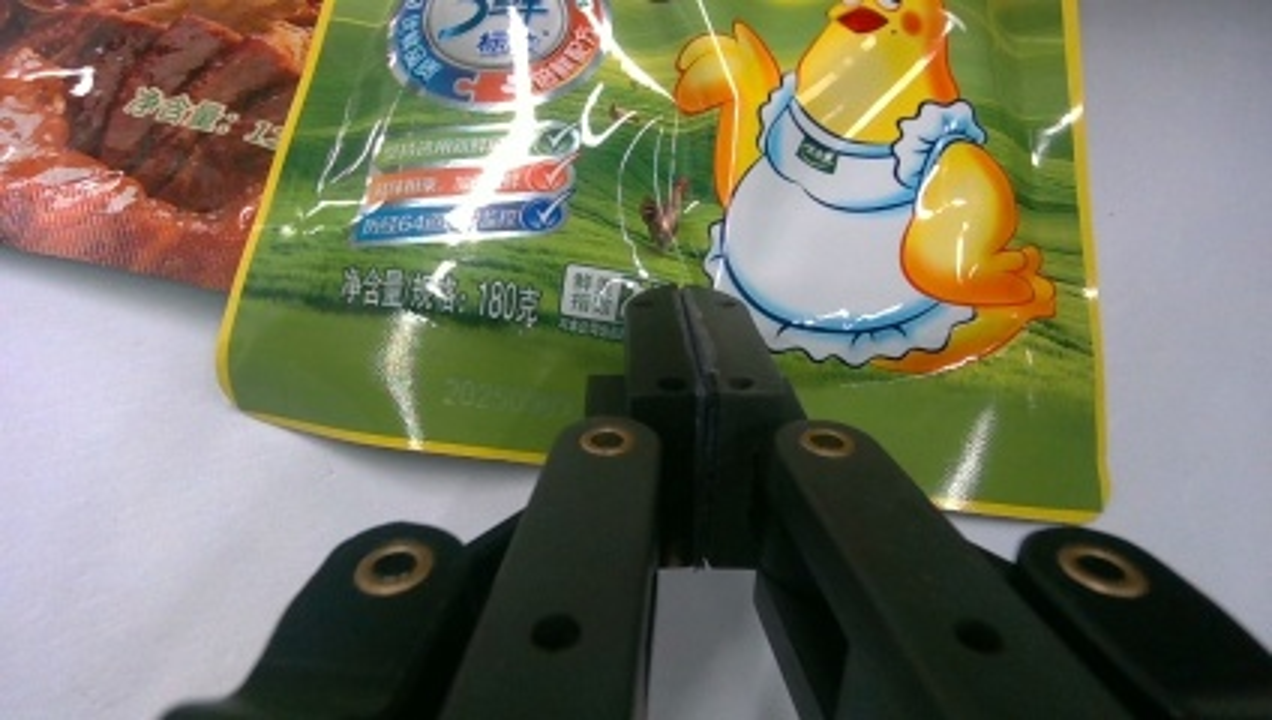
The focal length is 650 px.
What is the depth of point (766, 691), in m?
0.10
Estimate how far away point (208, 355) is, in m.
0.12
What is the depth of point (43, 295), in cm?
12.3
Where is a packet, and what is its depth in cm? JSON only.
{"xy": [562, 154], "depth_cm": 11.1}
